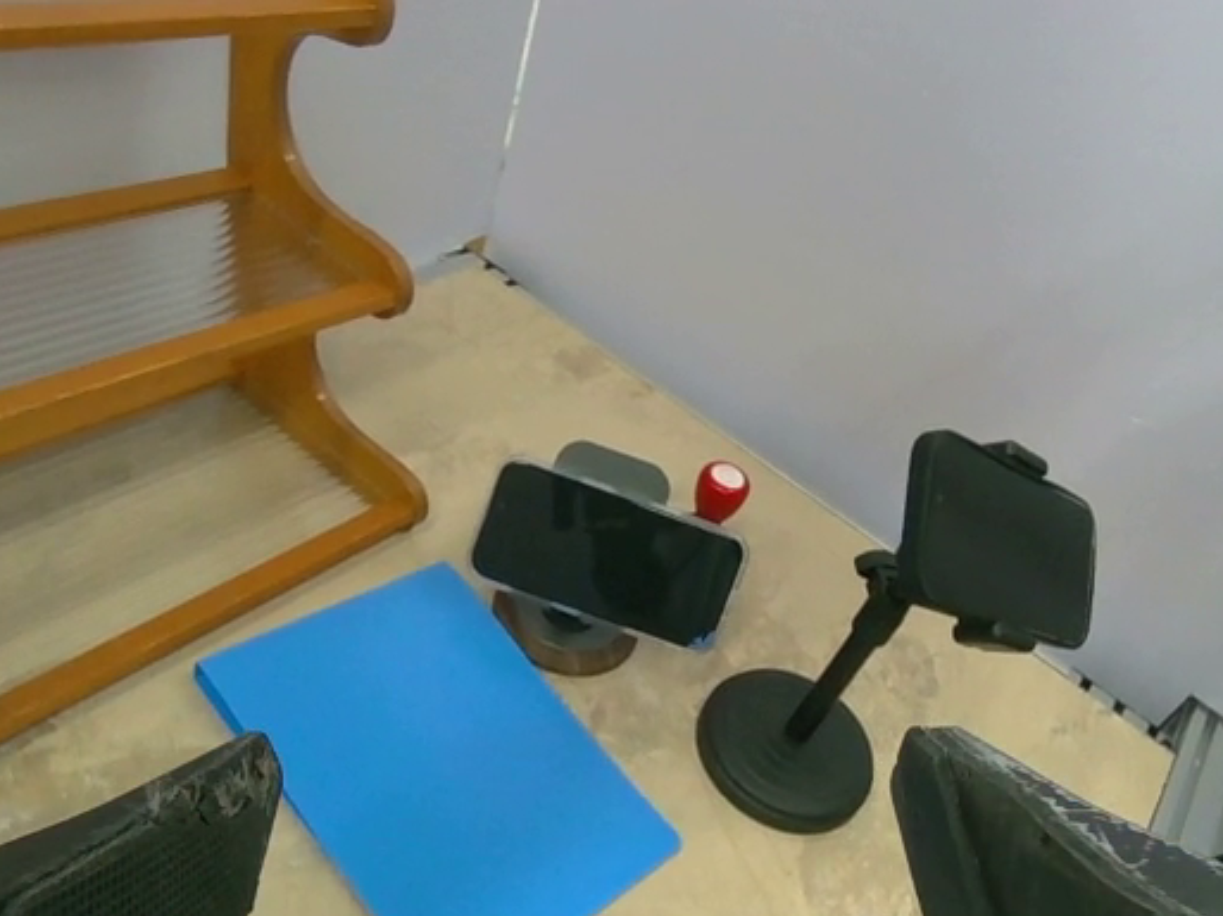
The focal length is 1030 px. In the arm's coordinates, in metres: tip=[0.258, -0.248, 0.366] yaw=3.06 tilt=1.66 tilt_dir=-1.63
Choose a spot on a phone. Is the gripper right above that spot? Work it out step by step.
Phone: pixel (634, 565)
Where the gripper would land: below the picture
Error right in the picture ~ 0.069 m
Error up in the picture ~ 0.341 m
Picture right, in the arm's axes = (cos(yaw), sin(yaw)) = (cos(3.06), sin(3.06)) = (-0.997, 0.082)
Picture up, in the arm's axes = (-sin(yaw), cos(yaw)) = (-0.082, -0.997)
Move = error right * picture right + error up * picture up = 0.069 * (-0.997, 0.082) + 0.341 * (-0.082, -0.997) = (-0.097, -0.334) m
New position = tip + move = (0.258, -0.248) + (-0.097, -0.334) = (0.161, -0.582) m
Length of the move = sqrt((-0.097)**2 + (-0.334)**2) = 0.348 m
Lined up (within 0.02 m)? 0.348 >= 0.02, so no
